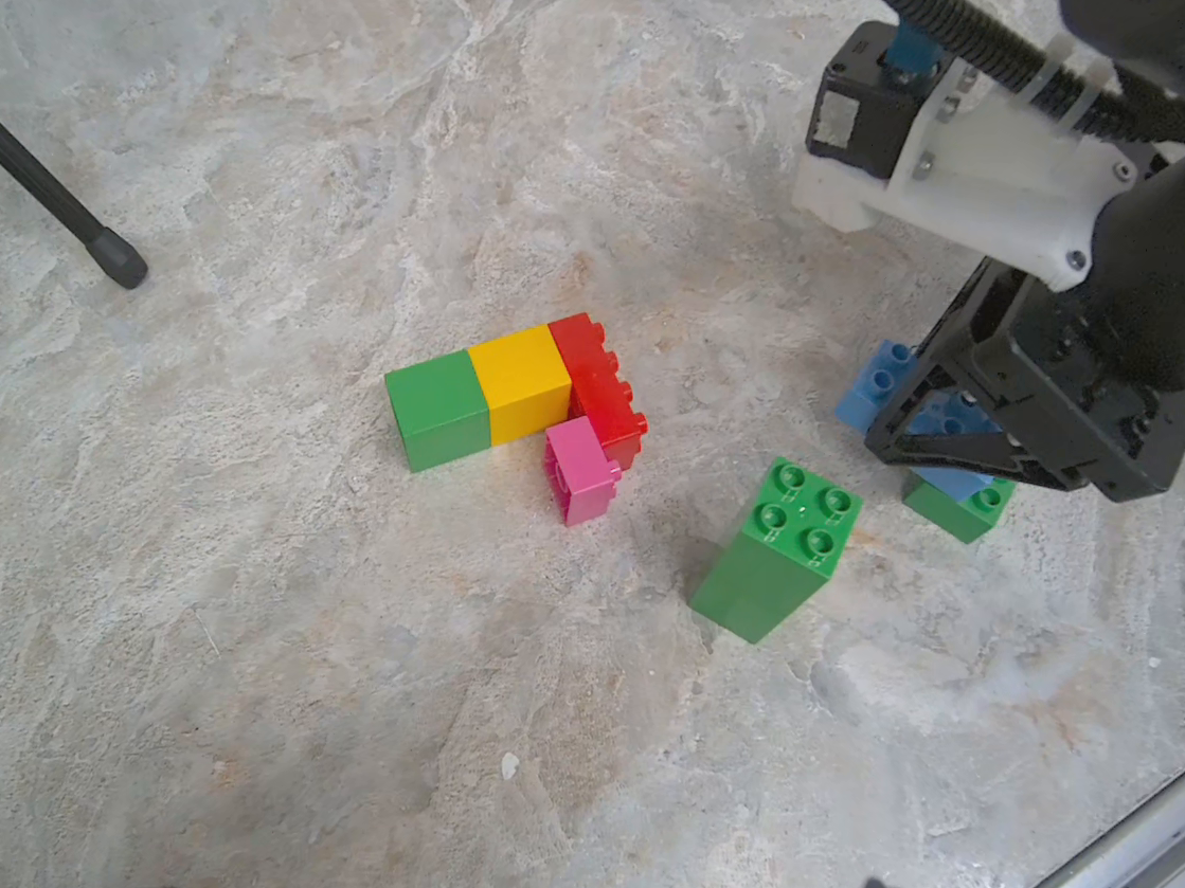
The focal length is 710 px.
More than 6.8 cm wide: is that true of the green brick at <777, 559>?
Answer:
no
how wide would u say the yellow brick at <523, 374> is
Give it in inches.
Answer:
approx. 1.4 in
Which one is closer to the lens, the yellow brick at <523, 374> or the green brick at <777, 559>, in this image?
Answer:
the green brick
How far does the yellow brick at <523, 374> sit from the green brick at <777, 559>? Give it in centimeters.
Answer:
approx. 13.1 cm
